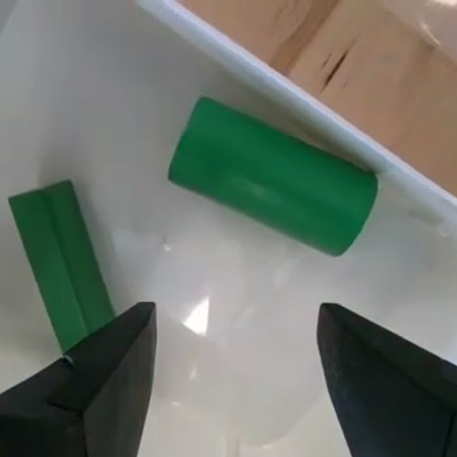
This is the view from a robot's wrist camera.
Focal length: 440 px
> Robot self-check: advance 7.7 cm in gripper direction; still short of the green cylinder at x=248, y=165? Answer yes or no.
no
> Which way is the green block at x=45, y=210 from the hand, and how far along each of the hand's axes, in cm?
left: 6.4 / up: 1.7 / forward: 4.8
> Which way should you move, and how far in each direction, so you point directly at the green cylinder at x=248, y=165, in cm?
right: 0.3 / up: 3.4
